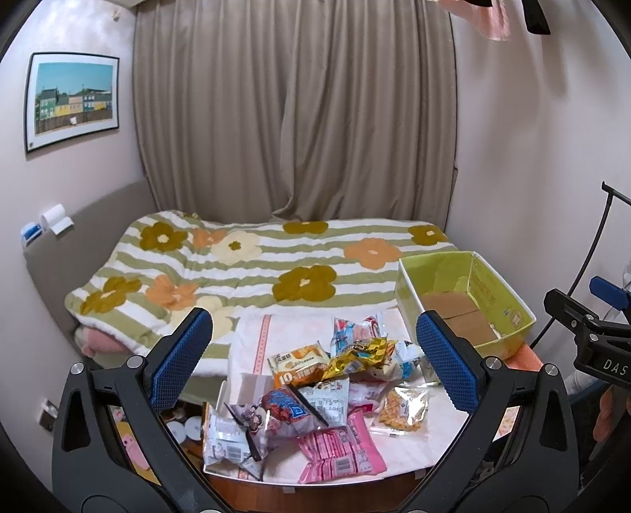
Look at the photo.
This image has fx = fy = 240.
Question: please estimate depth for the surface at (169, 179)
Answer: The camera is separated from the surface at (169, 179) by 149.6 centimeters.

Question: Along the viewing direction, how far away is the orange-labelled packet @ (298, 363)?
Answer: The orange-labelled packet @ (298, 363) appears at a camera distance of 41.2 centimeters.

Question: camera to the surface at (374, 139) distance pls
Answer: From where the picture was taken, the surface at (374, 139) is about 142.9 centimeters away.

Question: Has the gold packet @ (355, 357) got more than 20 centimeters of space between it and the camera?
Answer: yes

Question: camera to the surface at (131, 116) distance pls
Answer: The depth at the surface at (131, 116) is 117.3 centimeters.

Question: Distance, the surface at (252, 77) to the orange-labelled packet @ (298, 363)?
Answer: The surface at (252, 77) and the orange-labelled packet @ (298, 363) sit about 151.2 centimeters from each other.

